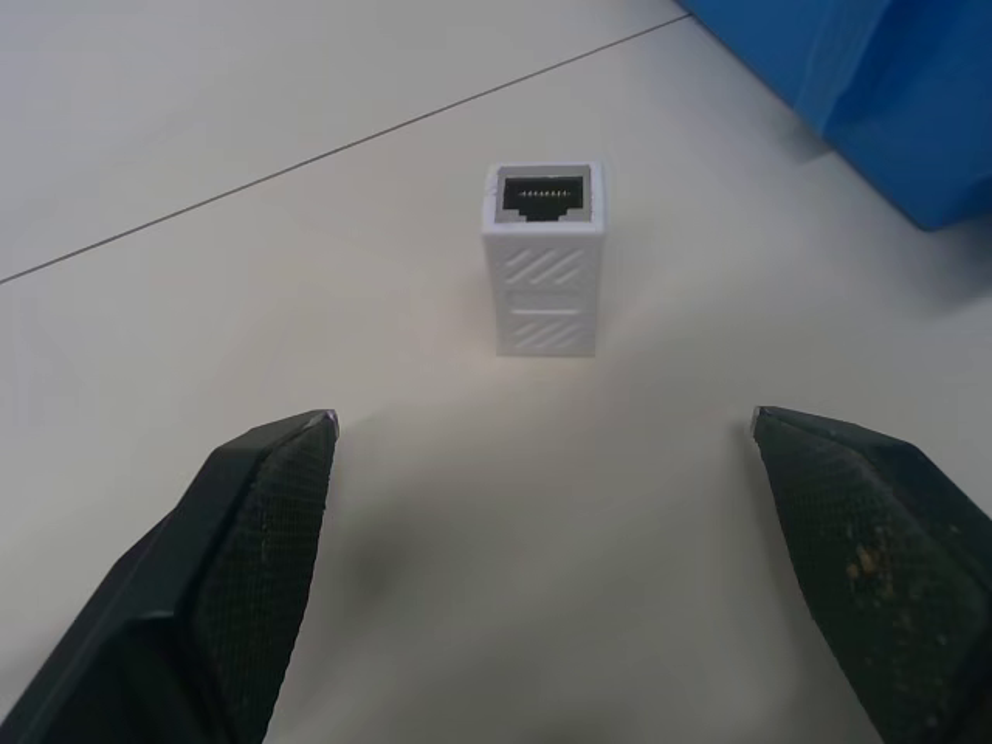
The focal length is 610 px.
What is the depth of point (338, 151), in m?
0.171
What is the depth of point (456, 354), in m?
0.128
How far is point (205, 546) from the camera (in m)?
0.061
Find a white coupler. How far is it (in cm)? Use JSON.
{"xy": [543, 259], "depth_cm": 10.5}
